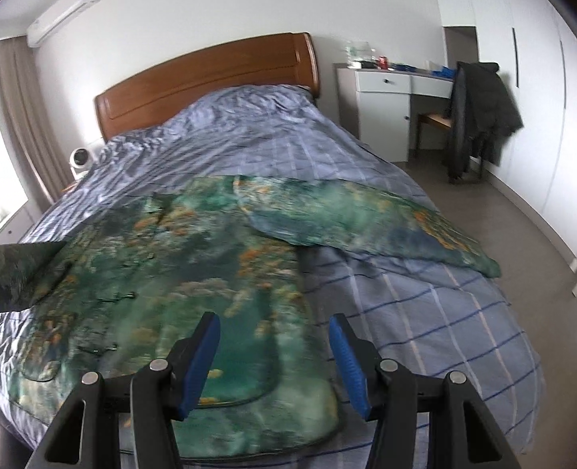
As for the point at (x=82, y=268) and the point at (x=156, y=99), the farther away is the point at (x=156, y=99).
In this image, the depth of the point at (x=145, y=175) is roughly 823 mm.
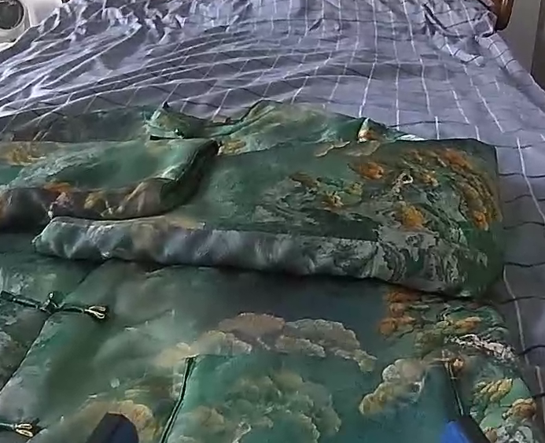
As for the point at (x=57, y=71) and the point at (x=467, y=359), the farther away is the point at (x=57, y=71).
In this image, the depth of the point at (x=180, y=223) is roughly 327 mm.
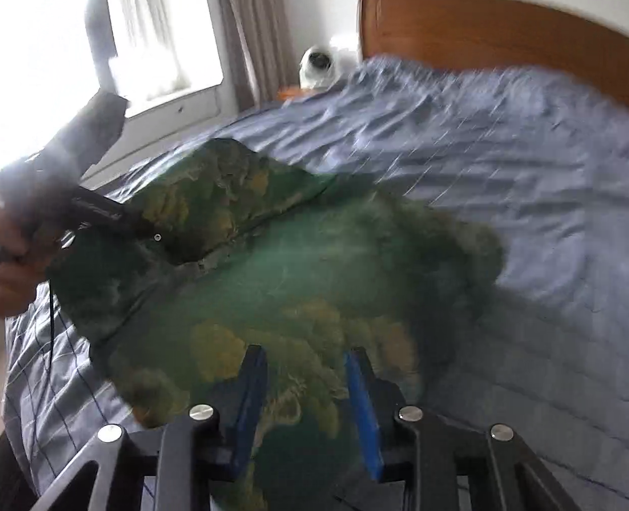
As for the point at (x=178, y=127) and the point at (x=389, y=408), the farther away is the point at (x=178, y=127).
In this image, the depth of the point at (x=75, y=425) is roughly 212 mm.
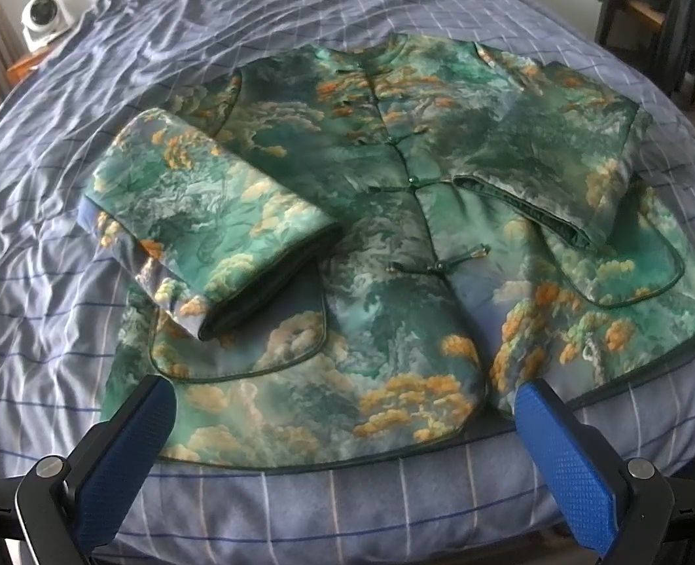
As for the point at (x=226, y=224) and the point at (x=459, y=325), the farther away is the point at (x=226, y=224).
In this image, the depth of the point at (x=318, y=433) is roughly 253 mm.
